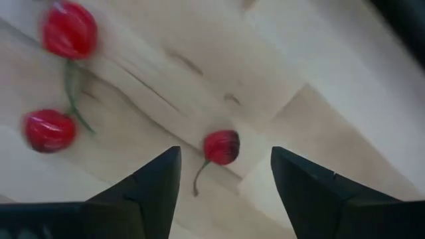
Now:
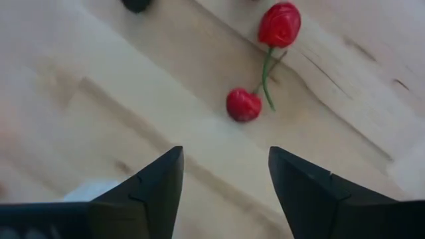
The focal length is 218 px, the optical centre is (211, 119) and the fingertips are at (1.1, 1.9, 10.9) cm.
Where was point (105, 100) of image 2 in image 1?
out of view
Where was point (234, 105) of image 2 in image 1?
[36, 131]
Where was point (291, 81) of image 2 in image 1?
[113, 97]
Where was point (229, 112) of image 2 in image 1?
[31, 140]
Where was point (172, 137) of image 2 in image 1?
out of view
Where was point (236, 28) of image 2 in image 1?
[24, 31]
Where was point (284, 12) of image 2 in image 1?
[65, 15]
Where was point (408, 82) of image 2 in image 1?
[240, 97]
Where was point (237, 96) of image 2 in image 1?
[40, 120]
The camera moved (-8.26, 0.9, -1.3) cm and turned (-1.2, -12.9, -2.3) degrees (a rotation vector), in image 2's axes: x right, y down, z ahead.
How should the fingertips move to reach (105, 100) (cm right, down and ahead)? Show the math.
In image 1: out of view, so can't triangulate
Depth ≈ 17.3 cm
Right of the camera = (x - centre x) × depth / focal length = (105 - 211) × 17.3 / 218 = -8.4 cm
Down from the camera = (y - centre y) × depth / focal length = (100 - 119) × 17.3 / 218 = -1.5 cm
Offset = (right, down, depth) - fingertips = (-8.4, -1.5, 17.3) - (1.1, 1.9, 10.9) = (-9.5, -3.4, 6.4) cm
Between the fingers? no
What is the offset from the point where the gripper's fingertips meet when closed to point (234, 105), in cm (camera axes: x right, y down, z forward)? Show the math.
In image 1: (36, 131)
Lens distortion: small
With the camera's turn undone = (36, 131) rotated by (1.2, 12.9, 2.3) degrees = (105, 120)
Parallax in x = 105 - 234 = -129 px
Pixels from centre = 105 - 211 = -106 px
Depth = (focal length × move right - pixels from centre × move ahead) / parallax = (218 × (-8.26) - (-106) × (-1.3)) / (-129) = (-1800.68 - 137.8) / (-129) = -1938.48 / (-129) = 15.0 cm
Right of the camera = (x - centre x) × depth / focal length = (234 - 211) × 15.0 / 218 = 1.6 cm
Down from the camera = (y - centre y) × depth / focal length = (105 - 119) × 15.0 / 218 = -1.0 cm
Offset = (right, down, depth) - fingertips = (1.6, -1.0, 15.0) - (1.1, 1.9, 10.9) = (0.5, -2.9, 4.1) cm
Between the fingers? no
